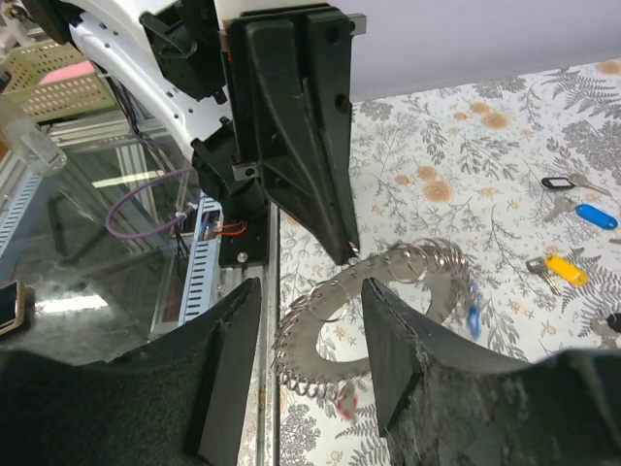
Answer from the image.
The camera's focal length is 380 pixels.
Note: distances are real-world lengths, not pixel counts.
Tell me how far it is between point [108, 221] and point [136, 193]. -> I'd say 69mm.
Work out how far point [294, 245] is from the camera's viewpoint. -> Approximately 534mm.
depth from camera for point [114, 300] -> About 529mm.
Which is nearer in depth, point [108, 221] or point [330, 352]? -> Point [330, 352] sits closer.
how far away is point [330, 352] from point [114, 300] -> The distance is about 316mm.
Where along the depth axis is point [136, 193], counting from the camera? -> The camera is 652mm from point [136, 193].
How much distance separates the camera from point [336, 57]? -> Roughly 190mm.
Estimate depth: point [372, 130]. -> I'd estimate 648mm.
